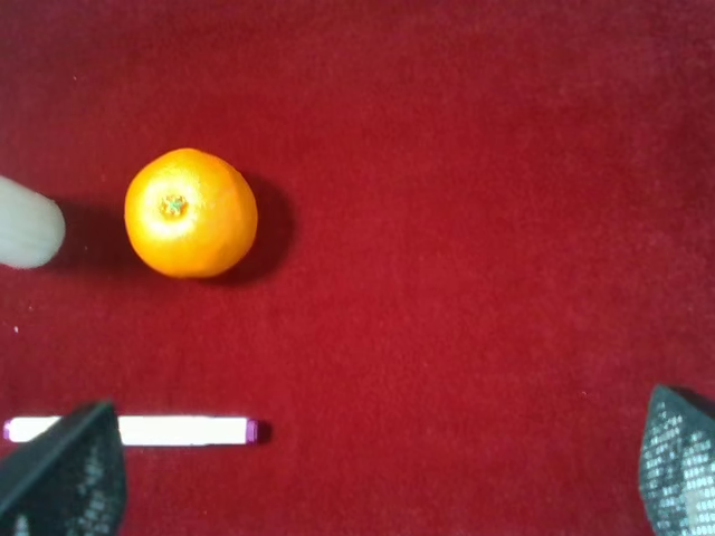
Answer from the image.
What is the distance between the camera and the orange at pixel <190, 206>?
I'd estimate 37.8 cm.
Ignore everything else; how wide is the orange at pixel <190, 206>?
Maybe 7.5 cm.
